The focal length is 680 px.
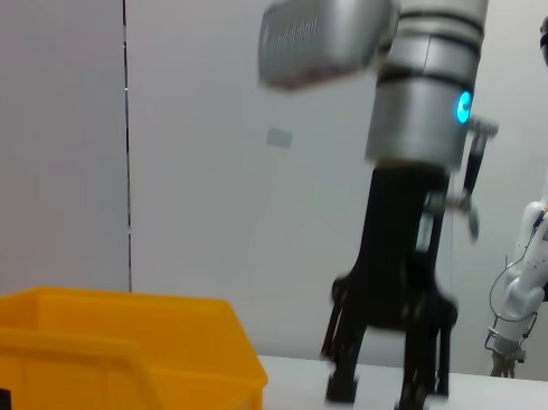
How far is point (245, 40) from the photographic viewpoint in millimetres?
831

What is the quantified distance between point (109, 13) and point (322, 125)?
0.953ft

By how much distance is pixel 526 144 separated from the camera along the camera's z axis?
6.877 ft

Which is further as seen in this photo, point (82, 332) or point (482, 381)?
point (482, 381)

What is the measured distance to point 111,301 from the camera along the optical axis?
575mm

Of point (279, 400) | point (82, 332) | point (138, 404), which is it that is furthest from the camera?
point (279, 400)

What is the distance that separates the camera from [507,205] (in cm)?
212.2

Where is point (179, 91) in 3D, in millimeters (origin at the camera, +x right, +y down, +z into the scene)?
(-118, -142, 855)

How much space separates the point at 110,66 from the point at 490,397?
0.572m

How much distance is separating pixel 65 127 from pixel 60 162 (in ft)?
0.129

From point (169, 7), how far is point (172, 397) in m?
0.504

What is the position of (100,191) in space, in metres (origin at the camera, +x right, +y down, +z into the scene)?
(-0.208, -0.016, 0.817)

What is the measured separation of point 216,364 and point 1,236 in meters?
0.259

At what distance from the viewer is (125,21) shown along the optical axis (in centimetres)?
86.5

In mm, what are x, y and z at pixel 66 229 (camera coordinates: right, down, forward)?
(-229, 27, 753)

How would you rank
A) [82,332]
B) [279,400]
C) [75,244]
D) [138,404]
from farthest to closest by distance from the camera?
1. [75,244]
2. [279,400]
3. [82,332]
4. [138,404]

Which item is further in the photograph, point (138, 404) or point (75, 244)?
point (75, 244)

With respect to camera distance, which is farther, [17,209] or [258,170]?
[258,170]

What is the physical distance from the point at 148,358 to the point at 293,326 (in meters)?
0.304

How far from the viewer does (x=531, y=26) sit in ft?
6.811

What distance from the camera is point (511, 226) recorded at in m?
2.124

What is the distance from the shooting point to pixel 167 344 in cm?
55.4

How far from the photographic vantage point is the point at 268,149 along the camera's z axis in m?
0.833
